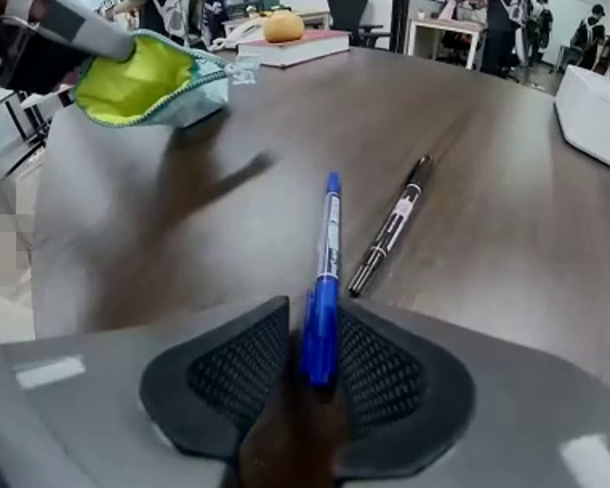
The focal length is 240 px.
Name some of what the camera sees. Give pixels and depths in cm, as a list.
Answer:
- blue pen [327, 266]: 13.1 cm
- black pen [393, 224]: 14.6 cm
- pouch [149, 84]: 15.9 cm

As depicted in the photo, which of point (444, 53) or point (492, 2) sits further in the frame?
point (444, 53)

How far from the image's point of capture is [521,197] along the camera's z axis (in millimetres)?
158

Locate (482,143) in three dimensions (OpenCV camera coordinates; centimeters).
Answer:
(19.6, -10.1, 20.8)

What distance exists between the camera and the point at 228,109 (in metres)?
0.290

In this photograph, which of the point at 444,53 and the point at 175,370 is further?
the point at 444,53

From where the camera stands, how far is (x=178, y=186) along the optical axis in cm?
19.3

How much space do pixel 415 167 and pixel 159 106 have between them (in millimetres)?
229

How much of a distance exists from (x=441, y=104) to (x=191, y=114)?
1.093 ft

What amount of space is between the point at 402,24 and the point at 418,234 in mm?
2981

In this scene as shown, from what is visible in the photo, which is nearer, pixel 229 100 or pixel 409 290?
pixel 409 290

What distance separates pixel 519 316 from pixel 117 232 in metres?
0.273

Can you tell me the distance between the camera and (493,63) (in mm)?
1881

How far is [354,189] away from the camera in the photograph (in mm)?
178

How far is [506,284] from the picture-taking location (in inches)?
4.79

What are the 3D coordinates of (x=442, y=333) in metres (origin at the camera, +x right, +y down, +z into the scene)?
(0.044, 0.031, 0.072)

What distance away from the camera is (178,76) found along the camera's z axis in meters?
0.165

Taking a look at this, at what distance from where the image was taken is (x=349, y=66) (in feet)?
1.336
